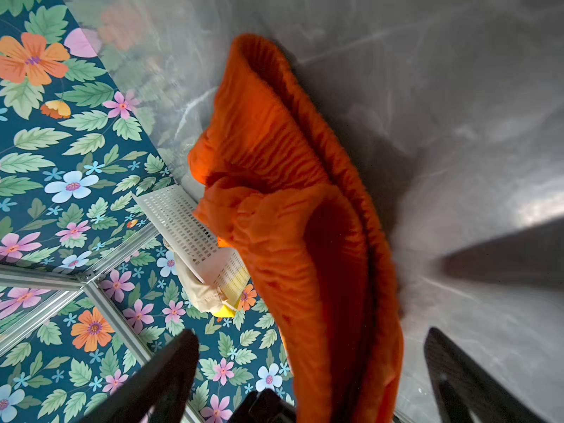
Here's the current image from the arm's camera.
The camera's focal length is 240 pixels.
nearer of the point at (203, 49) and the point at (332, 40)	the point at (332, 40)
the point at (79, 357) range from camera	80 cm
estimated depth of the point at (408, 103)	6 cm
